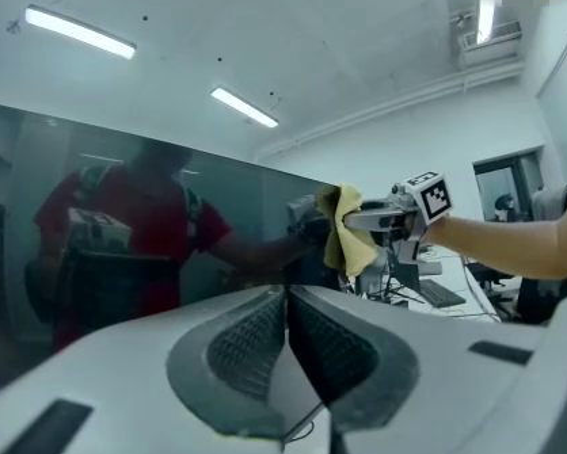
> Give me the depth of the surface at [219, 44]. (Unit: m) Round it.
1.8
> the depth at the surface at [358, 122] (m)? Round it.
3.1
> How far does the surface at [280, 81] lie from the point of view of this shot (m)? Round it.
2.6
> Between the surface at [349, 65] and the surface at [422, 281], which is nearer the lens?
surface at [422, 281]
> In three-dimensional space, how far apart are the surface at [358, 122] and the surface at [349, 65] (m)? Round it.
1.0
